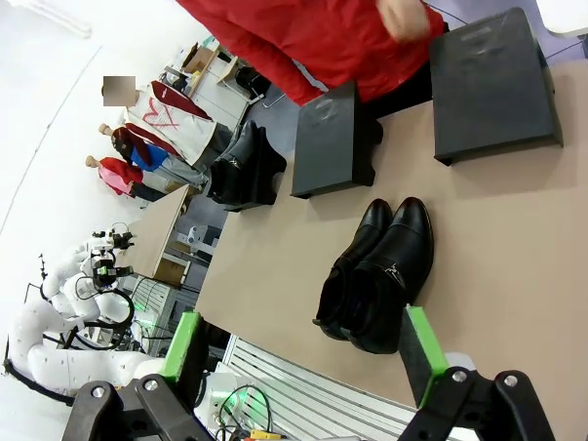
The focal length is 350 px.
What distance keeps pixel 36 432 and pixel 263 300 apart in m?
3.735

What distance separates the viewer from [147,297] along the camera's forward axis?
2264mm

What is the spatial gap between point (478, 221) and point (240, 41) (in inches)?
27.61

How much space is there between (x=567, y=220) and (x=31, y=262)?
5099 millimetres

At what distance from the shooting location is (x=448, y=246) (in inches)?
20.93

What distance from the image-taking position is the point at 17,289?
3.507 metres

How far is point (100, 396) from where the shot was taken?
8.0 centimetres

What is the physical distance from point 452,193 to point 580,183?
22.7 centimetres

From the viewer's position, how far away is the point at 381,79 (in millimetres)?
855

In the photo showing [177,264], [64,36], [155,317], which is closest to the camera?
[155,317]

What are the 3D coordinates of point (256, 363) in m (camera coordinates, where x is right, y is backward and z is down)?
(-0.113, -1.018, 0.437)

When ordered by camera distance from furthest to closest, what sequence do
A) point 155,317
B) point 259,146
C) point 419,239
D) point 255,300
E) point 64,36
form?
point 64,36 > point 155,317 > point 259,146 > point 255,300 > point 419,239

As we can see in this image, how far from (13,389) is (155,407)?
4.225m

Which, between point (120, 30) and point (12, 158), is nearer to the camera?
point (12, 158)

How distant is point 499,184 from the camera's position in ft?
1.621

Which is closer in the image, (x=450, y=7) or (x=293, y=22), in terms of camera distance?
(x=293, y=22)

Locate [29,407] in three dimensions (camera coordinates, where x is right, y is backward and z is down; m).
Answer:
(-2.814, -2.620, 1.987)

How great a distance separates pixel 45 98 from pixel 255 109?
322.3 cm

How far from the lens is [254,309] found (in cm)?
90.0

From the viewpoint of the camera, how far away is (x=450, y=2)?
6.776ft

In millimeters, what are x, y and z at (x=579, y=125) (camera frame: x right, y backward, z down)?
(435, -398, -146)

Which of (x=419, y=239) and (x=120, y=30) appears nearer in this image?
(x=419, y=239)

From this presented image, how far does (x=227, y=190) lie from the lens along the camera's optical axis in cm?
102.7
